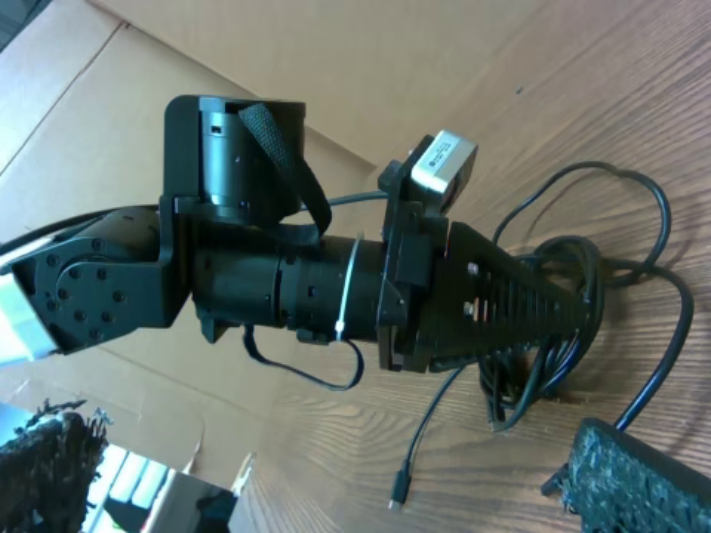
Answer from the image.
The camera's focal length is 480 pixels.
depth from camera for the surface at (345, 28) Around 783 millimetres
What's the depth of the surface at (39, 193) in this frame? Around 933 millimetres
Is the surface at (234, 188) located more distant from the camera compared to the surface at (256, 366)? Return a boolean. False
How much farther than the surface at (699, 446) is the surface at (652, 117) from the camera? Around 122 millimetres
